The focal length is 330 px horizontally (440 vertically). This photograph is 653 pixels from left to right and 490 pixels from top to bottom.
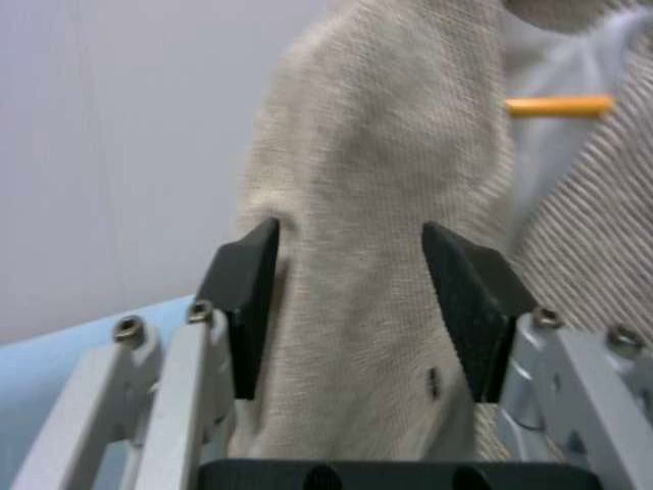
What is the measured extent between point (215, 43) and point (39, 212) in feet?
1.209

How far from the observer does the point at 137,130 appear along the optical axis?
0.571m

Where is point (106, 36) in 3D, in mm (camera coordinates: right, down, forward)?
(-362, -264, 543)

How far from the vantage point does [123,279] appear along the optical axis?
60.7cm

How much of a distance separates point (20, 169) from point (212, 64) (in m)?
0.337

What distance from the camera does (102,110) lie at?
0.554 meters

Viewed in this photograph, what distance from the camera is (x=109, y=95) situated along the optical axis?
1.818ft

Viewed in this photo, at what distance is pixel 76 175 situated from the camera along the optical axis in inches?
21.91

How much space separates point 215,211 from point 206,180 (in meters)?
0.047

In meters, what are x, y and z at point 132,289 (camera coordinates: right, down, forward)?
(-0.358, 0.059, 0.613)

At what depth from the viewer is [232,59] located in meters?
0.600

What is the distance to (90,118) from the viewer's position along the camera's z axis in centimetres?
55.4

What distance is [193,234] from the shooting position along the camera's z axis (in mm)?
628

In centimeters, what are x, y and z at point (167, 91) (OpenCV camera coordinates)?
(-27.5, -20.7, 57.9)

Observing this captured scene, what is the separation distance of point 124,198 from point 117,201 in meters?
0.012

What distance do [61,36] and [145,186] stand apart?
0.696 feet

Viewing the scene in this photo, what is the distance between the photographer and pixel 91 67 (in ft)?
1.786
